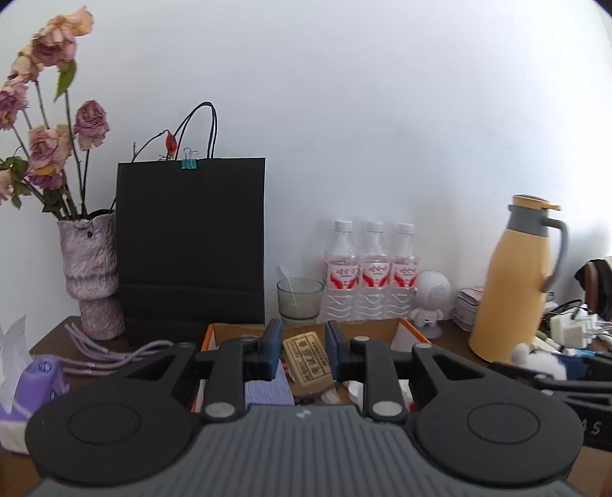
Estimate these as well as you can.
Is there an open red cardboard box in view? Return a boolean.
true
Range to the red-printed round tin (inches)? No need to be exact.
no red-printed round tin in view
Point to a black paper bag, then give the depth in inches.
column 191, row 245, 16 inches
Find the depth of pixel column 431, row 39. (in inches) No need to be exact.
18
